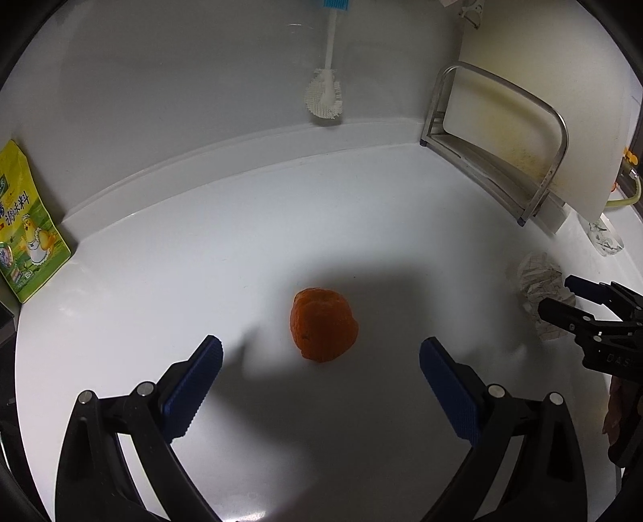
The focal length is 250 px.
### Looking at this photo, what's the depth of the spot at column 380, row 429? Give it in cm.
12.0

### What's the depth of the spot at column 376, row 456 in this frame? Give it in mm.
110

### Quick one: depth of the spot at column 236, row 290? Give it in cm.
17.0

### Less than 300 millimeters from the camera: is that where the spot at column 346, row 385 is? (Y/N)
Y

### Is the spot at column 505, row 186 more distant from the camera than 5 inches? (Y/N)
Y

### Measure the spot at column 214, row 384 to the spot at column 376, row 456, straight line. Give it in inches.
4.2

